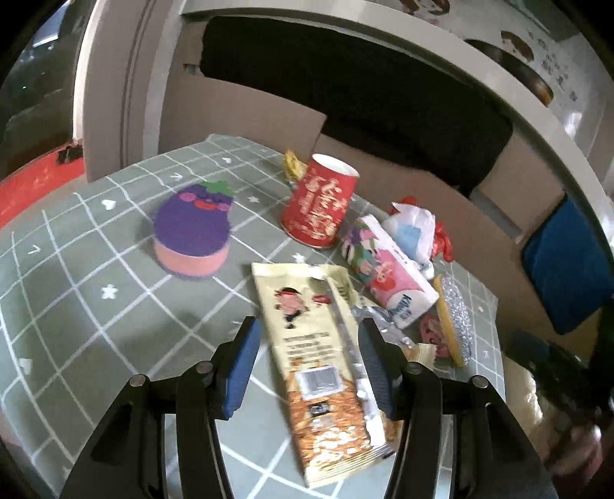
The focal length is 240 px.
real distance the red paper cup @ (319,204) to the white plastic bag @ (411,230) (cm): 10.0
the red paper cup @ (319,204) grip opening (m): 0.057
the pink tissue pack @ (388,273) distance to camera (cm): 20.7
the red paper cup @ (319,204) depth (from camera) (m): 0.222
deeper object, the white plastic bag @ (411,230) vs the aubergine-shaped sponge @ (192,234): white plastic bag
